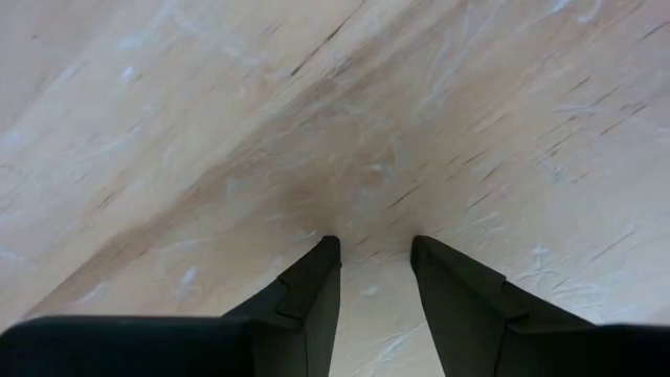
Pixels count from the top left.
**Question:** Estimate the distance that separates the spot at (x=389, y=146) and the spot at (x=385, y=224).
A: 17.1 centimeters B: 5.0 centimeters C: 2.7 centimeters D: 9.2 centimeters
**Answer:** C

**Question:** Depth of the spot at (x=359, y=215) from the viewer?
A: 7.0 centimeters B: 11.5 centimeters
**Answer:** B

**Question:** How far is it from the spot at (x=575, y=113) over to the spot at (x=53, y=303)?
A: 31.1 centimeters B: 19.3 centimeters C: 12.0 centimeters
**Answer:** B

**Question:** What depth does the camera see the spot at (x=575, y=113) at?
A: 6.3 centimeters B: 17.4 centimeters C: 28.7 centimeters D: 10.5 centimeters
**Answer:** D

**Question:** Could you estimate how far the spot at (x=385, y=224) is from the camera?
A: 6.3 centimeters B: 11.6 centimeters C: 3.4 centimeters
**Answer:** B

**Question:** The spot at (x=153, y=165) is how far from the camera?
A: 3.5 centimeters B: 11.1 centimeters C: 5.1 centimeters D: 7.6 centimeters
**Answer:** B

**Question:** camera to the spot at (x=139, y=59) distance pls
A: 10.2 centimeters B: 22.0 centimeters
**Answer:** A

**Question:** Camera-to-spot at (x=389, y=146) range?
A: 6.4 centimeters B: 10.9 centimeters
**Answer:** B

